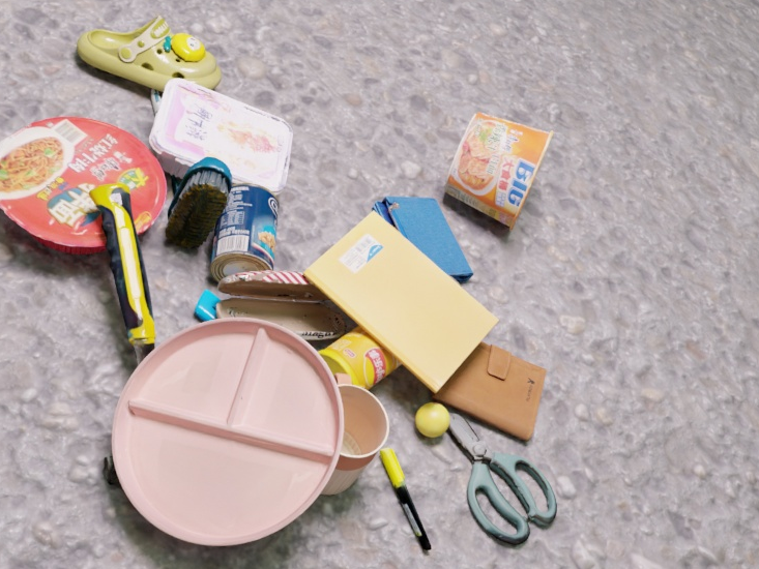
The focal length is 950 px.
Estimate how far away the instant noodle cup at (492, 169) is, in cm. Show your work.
Edges: (513, 121), (477, 210)
True span parallel to the image plane ~ 13.3 cm
Apparent span = sqrt((513 - 477)**2 + (210 - 121)**2) = 96 px
Depth = focal length * true span / apparent span = 950 * 13.3 / 96 = 131.6 cm
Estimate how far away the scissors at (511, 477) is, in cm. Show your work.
Edges: (448, 430), (557, 502)
True span parallel to the image plane ~ 15.4 cm
Apparent span = sqrt((557 - 448)**2 + (502 - 430)**2) = 131 px
Depth = focal length * true span / apparent span = 950 * 15.4 / 131 = 111.7 cm
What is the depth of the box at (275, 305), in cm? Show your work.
Edges: (218, 289), (352, 324)
True span parallel to the image plane ~ 16.1 cm
Apparent span = sqrt((352 - 218)**2 + (324 - 289)**2) = 138 px
Depth = focal length * true span / apparent span = 950 * 16.1 / 138 = 110.8 cm
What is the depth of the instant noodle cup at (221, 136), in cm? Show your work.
Edges: (153, 123), (291, 149)
True span parallel to the image plane ~ 17.9 cm
Apparent span = sqrt((291 - 153)**2 + (149 - 123)**2) = 140 px
Depth = focal length * true span / apparent span = 950 * 17.9 / 140 = 121.5 cm
